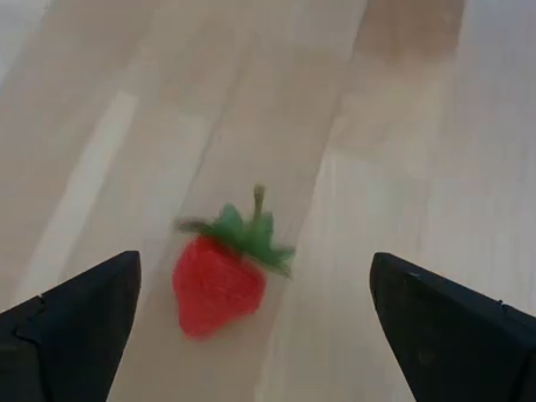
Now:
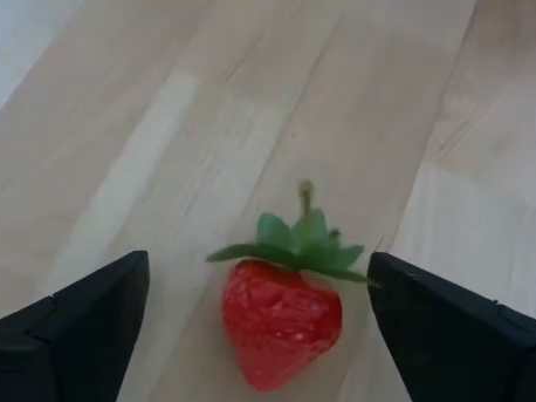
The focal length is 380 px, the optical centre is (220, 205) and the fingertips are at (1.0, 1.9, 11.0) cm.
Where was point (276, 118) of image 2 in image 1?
[205, 125]
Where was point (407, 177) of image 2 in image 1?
[315, 163]
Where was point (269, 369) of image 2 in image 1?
[206, 322]
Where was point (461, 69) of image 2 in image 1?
[353, 72]
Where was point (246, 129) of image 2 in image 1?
[181, 136]
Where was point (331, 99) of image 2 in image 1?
[249, 105]
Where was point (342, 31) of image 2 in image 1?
[254, 47]
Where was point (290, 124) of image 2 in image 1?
[217, 129]
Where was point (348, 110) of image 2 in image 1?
[263, 114]
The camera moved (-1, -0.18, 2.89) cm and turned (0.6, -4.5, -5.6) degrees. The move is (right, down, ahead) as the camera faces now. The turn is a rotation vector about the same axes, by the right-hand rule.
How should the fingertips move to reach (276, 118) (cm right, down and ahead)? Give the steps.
In image 1: (205, 125)
Lens distortion: small
Without the rotation = (205, 125) rotated by (-0.6, 4.5, 5.6) degrees = (242, 129)
Disparity in x = 242 − 276 = -34 px
Pixels from centre = 242 − 220 = 22 px
Depth = (focal length × move right − pixels from centre × move ahead) ÷ disparity = (380 × (-1) − 22 × 2.89) ÷ (-34) = (-380 − 63.58) ÷ (-34) = -443.58 ÷ (-34) = 13.0 cm
Right of the camera = (x − centre x) × depth ÷ focal length = (276 − 220) × 13.0 ÷ 380 = 1.9 cm
Down from the camera = (y − centre y) × depth ÷ focal length = (118 − 205) × 13.0 ÷ 380 = -3.0 cm
From the fingertips = (right, down, depth) − fingertips = (1.9, -3.0, 13.0) − (1.0, 1.9, 11.0) = (0.9, -4.9, 2.0) cm
Between the fingers? no
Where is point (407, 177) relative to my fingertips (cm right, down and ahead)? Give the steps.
In image 1: (315, 163)
Lens distortion: small
Without the rotation = (315, 163) rotated by (-0.6, 4.5, 5.6) degrees = (351, 177)
Disparity in x = 351 − 407 = -56 px
Pixels from centre = 351 − 220 = 131 px
Depth = (focal length × move right − pixels from centre × move ahead) ÷ disparity = (380 × (-1) − 131 × 2.89) ÷ (-56) = (-380 − 378.59) ÷ (-56) = -758.59 ÷ (-56) = 13.5 cm
Right of the camera = (x − centre x) × depth ÷ focal length = (407 − 220) × 13.5 ÷ 380 = 6.6 cm
Down from the camera = (y − centre y) × depth ÷ focal length = (177 − 205) × 13.5 ÷ 380 = -1.0 cm
From the fingertips = (right, down, depth) − fingertips = (6.6, -1.0, 13.5) − (1.0, 1.9, 11.0) = (5.6, -2.9, 2.5) cm
Between the fingers? no
